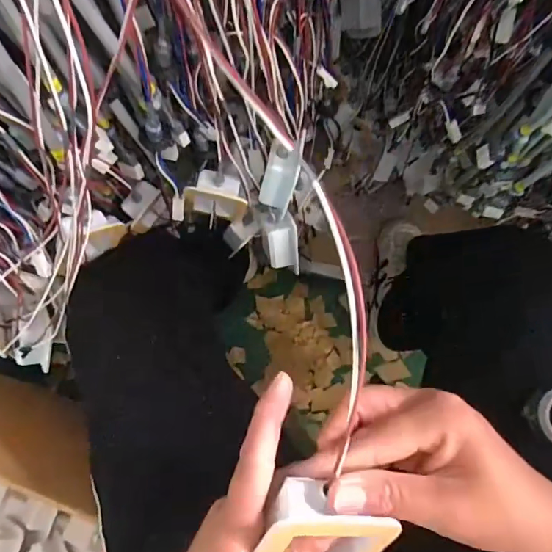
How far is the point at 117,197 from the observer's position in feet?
1.70

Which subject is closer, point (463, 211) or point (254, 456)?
point (254, 456)

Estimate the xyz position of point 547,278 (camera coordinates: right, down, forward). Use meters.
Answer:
(0.354, 0.003, 0.586)

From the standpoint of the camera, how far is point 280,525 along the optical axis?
202 mm

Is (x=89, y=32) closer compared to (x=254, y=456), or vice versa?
(x=254, y=456)

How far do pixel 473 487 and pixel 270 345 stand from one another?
786 mm

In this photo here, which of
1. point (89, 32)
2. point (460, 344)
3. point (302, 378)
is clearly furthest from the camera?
point (302, 378)

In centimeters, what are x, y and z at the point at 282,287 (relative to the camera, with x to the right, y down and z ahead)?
(1.4, 2.5, 100.2)

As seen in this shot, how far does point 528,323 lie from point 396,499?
1.574 feet

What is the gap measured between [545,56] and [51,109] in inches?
17.43

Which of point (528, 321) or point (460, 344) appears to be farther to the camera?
point (460, 344)

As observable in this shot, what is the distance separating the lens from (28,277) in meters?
0.46

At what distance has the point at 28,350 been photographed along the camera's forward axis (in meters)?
0.49

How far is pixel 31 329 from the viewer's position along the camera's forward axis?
18.69 inches

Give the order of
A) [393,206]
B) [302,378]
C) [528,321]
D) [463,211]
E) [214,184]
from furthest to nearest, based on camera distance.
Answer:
1. [302,378]
2. [393,206]
3. [463,211]
4. [528,321]
5. [214,184]

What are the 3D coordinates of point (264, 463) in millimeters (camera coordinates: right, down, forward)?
(-6, 93, 223)

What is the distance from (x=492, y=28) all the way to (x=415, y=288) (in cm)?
41.3

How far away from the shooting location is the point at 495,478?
8.44 inches

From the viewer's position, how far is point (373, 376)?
3.120 feet

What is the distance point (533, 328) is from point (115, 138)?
558 millimetres

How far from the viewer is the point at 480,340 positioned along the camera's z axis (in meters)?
0.65

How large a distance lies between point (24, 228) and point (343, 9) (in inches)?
20.91

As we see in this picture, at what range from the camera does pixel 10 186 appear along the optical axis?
39.4 cm
